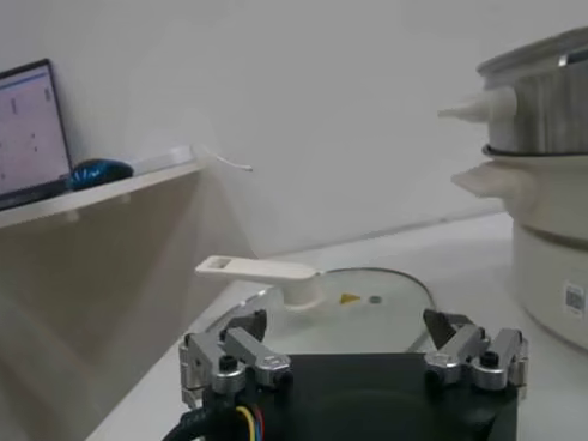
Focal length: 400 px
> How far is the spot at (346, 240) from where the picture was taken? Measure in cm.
The spot at (346, 240) sits about 74.7 cm away.
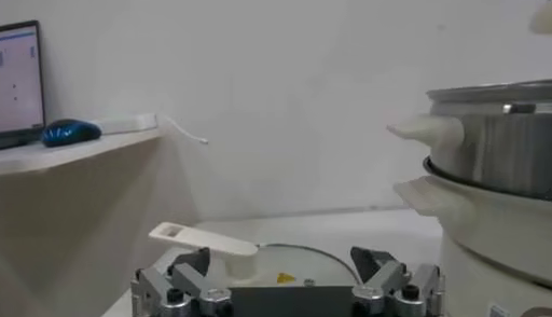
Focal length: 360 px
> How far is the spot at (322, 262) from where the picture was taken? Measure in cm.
The spot at (322, 262) sits about 50.5 cm away.
